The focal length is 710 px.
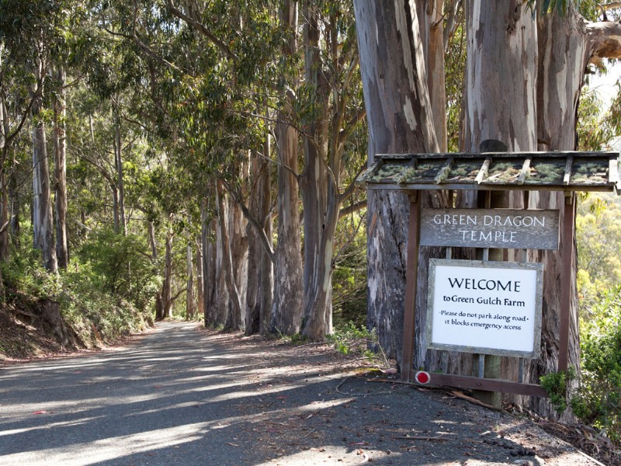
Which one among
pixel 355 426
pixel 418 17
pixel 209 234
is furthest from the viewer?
pixel 209 234

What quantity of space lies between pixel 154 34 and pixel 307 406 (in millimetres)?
13615

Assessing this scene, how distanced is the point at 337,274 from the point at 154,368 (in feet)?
57.7

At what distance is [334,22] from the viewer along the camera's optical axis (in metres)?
15.0

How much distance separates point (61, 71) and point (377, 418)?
1998 centimetres

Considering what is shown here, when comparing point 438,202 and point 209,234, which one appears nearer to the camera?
point 438,202

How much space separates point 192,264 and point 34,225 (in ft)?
108

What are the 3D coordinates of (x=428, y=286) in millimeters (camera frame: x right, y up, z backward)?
(1092, -501, -6551)

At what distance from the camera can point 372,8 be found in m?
8.49

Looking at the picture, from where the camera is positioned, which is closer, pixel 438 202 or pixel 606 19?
pixel 438 202

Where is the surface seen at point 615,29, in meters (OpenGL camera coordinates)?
(3.94, 2.64, -9.12)

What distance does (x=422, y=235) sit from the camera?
265 inches

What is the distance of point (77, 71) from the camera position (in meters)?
22.4

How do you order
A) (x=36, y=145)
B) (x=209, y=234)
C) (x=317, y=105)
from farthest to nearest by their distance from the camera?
(x=209, y=234)
(x=36, y=145)
(x=317, y=105)

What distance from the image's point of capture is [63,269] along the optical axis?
72.1 ft

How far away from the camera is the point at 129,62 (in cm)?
1800

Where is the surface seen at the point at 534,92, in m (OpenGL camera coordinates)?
(2.54, 1.60, -7.98)

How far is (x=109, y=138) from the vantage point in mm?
33438

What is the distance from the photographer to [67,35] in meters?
15.6

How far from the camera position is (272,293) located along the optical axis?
2045 centimetres

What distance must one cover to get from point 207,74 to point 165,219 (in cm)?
1764

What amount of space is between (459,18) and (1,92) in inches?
414

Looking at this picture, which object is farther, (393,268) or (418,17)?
(418,17)
